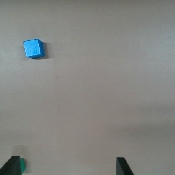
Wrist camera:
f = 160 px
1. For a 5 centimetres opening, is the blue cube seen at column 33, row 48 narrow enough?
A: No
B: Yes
A
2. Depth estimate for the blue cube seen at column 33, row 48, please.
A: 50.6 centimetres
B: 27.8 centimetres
A
